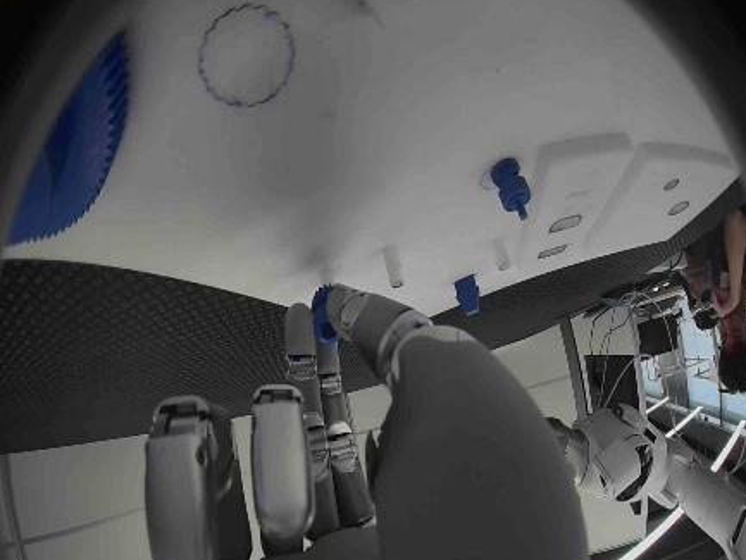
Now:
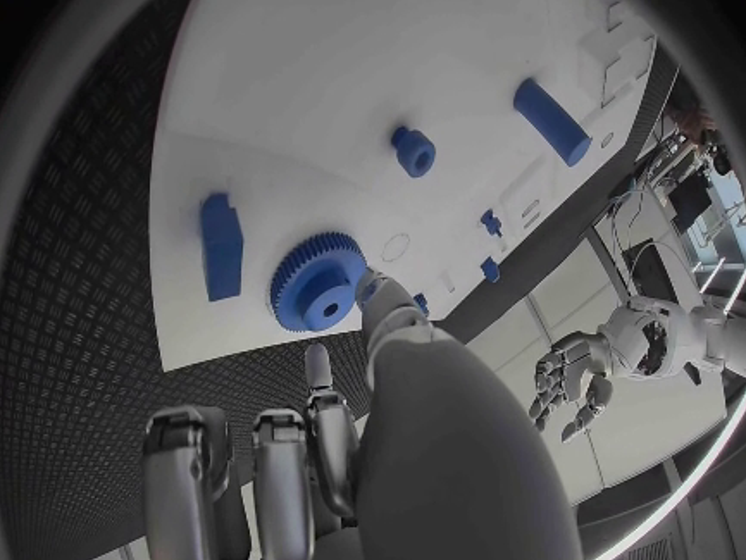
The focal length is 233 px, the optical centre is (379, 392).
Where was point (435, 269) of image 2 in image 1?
[378, 226]
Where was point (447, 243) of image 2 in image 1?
[416, 172]
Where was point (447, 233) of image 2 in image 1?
[423, 137]
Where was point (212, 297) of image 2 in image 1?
moved
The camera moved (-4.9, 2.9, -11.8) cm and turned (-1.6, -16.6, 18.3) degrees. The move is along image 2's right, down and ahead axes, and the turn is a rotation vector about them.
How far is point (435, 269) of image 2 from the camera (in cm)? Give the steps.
In image 1: (378, 226)
Lens distortion: too large to triangulate
Estimated depth: about 22.2 cm
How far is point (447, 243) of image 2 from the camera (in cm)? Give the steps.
In image 1: (416, 172)
Lens distortion: too large to triangulate
Estimated depth: about 19.1 cm
